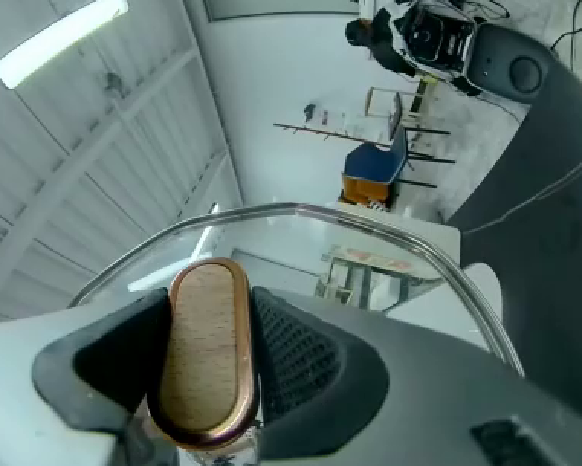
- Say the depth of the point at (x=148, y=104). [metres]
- 1.92 metres
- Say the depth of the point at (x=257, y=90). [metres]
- 2.76 metres
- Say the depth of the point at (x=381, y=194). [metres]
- 3.03 metres
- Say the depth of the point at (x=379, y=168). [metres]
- 2.10 metres
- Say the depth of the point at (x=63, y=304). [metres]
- 1.57 metres
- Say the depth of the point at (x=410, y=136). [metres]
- 2.64 metres
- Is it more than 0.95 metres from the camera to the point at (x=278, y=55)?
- Yep
